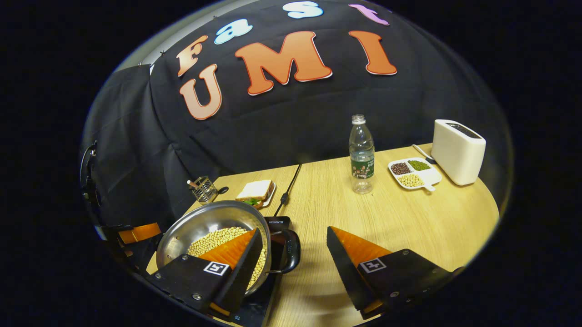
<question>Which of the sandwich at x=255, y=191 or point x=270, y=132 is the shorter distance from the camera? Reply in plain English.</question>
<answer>The sandwich at x=255, y=191.</answer>
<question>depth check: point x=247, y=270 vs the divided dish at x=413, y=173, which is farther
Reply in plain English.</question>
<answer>My answer is the divided dish at x=413, y=173.</answer>
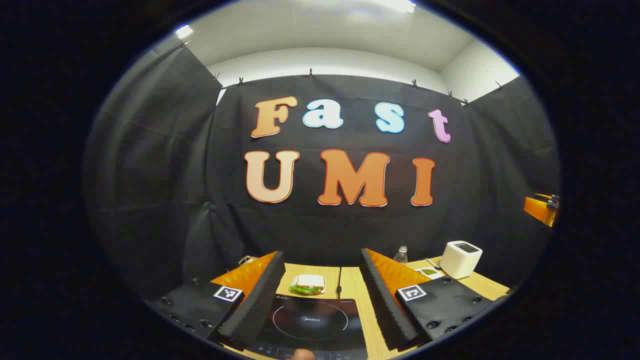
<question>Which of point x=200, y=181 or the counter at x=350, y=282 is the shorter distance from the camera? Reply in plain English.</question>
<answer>The counter at x=350, y=282.</answer>
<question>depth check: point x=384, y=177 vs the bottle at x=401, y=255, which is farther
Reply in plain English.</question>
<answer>My answer is point x=384, y=177.</answer>
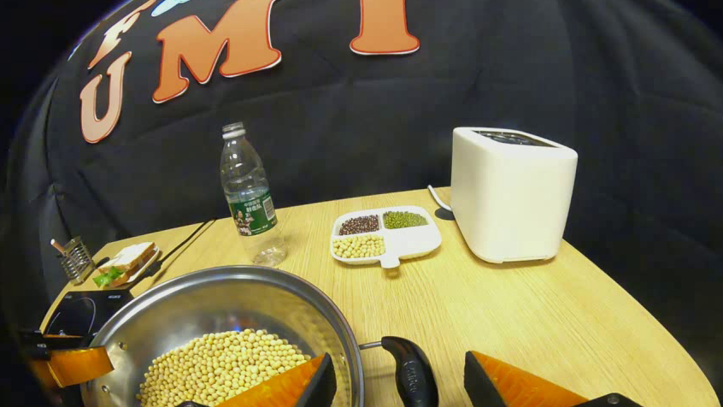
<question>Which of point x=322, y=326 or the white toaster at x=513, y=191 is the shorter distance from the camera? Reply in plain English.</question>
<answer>Point x=322, y=326.</answer>
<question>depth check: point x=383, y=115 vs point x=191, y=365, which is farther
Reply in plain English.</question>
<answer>My answer is point x=383, y=115.</answer>
